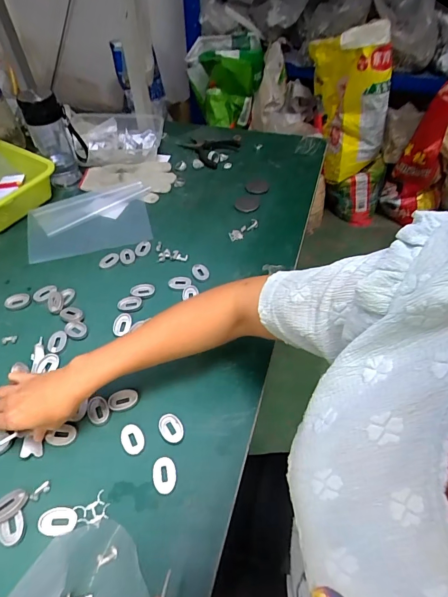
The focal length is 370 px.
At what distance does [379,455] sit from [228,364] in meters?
0.292

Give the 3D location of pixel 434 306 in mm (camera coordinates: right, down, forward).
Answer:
(134, 5, 237)

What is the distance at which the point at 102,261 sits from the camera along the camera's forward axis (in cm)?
65.8

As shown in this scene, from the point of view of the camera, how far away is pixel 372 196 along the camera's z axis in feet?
6.111

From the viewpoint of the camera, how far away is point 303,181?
0.796m

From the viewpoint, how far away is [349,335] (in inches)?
12.20

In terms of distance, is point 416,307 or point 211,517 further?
point 211,517

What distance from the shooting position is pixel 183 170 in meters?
0.846

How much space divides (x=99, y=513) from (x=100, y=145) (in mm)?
792

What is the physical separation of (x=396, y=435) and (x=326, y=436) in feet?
0.174

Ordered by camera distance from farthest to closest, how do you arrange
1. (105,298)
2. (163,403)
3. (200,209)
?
(200,209)
(105,298)
(163,403)

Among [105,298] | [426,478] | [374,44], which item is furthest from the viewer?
[374,44]

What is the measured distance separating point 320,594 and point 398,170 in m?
1.776

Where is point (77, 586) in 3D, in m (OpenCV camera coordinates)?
(-0.145, 0.284, 0.368)

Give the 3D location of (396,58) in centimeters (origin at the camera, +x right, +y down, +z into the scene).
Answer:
(72.7, -100.8, 156.8)

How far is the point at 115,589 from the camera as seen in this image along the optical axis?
34.7cm

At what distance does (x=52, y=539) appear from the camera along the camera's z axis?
39.1 cm

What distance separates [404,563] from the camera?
0.214 m

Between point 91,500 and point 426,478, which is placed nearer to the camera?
point 426,478

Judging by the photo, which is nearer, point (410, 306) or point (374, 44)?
point (410, 306)

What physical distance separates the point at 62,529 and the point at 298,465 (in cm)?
27.9

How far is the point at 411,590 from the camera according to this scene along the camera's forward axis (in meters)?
0.204

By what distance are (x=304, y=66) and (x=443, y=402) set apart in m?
1.906
